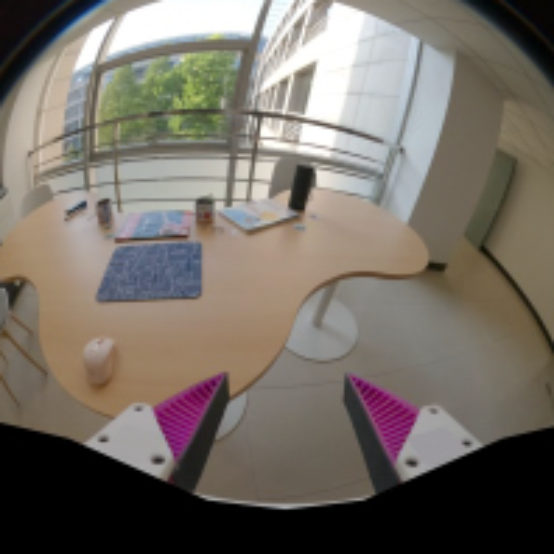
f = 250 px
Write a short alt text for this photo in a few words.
Open gripper facing a curved table by a window

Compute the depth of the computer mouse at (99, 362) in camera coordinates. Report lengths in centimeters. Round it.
36 centimetres.

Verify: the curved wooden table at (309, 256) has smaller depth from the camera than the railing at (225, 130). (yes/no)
Yes.

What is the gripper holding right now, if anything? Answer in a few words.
Nothing, it's empty.

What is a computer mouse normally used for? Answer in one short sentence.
It is used to move a pointer and click on things on a computer screen.

